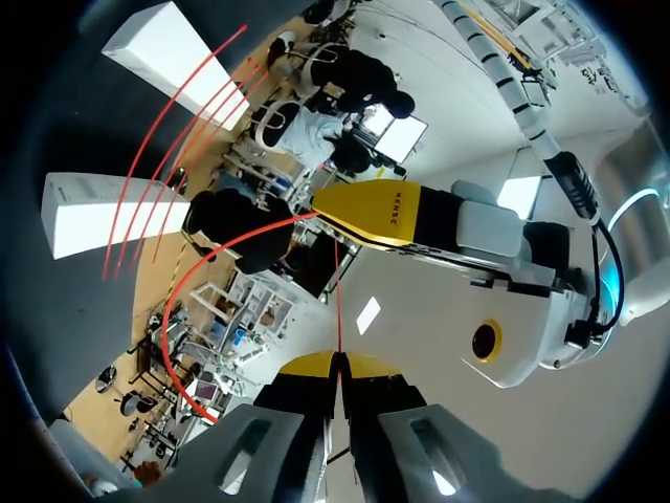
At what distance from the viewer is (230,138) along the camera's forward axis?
63.15 inches

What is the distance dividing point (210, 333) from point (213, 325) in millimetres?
313

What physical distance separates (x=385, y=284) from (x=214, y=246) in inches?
114.42

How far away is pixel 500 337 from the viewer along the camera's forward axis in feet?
0.327

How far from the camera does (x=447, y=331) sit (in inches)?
74.48

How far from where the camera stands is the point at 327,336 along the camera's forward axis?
16.054 ft

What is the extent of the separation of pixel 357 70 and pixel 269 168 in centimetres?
113.7

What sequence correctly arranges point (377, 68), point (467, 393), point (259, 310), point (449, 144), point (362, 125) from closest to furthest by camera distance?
point (377, 68) → point (467, 393) → point (362, 125) → point (449, 144) → point (259, 310)

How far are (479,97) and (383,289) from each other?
3.382 meters

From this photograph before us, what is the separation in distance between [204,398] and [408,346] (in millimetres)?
2432

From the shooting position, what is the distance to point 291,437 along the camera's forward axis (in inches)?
2.08

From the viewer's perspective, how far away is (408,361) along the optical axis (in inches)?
84.37

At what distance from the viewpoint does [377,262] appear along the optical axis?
496.7cm

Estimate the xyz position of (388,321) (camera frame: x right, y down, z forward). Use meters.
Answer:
(0.707, 0.945, 3.065)

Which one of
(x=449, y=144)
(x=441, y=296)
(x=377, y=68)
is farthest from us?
(x=449, y=144)

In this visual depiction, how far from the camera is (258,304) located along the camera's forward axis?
4.532 m

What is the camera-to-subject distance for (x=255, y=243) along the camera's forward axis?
4.384 feet

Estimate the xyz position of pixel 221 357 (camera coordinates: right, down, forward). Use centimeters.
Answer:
(-148.5, 127.0, 225.9)

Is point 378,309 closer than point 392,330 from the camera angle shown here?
No

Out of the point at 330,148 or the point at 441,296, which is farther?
the point at 441,296

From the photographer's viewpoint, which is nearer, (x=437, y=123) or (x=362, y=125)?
(x=362, y=125)

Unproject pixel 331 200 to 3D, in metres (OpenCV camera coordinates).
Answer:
(-0.004, -0.025, 0.098)

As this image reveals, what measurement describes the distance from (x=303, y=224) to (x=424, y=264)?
6.246 feet
